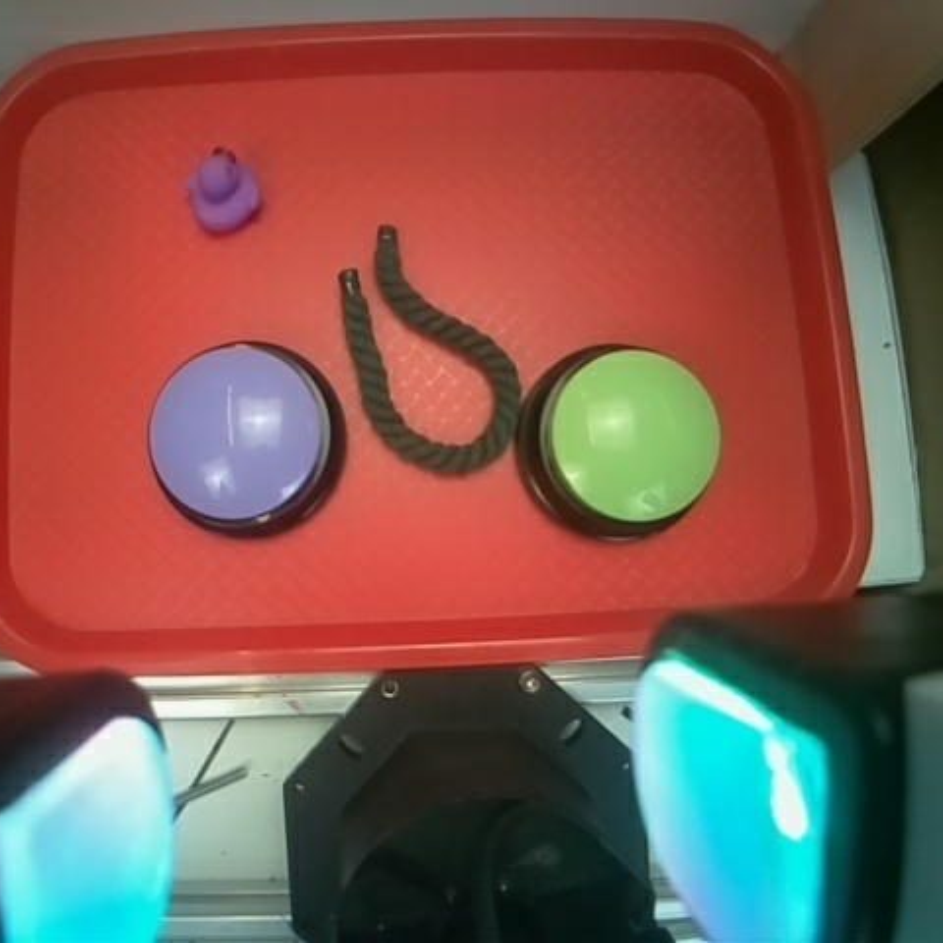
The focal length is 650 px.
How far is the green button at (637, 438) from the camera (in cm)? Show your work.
Real span: about 7.1 cm
Endpoints: (574, 375), (696, 497)
Apparent span = sqrt((696 - 574)^2 + (497 - 375)^2) = 173 px
Depth = focal length * real span / apparent span = 650 * 7.1 / 173 = 26.7 cm
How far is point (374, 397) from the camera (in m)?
0.294
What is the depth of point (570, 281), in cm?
30.6
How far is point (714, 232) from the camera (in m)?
0.310
